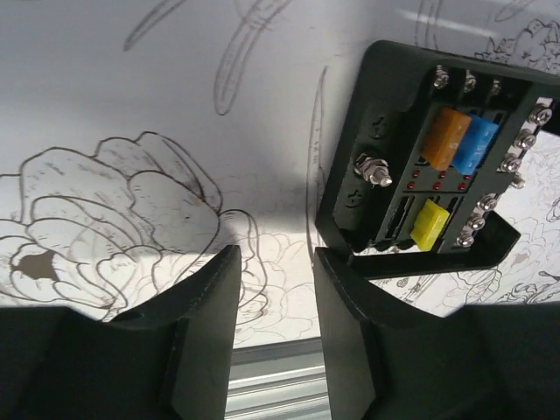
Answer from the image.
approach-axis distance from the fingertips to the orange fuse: 0.8 centimeters
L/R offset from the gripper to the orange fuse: 6.0 centimeters right
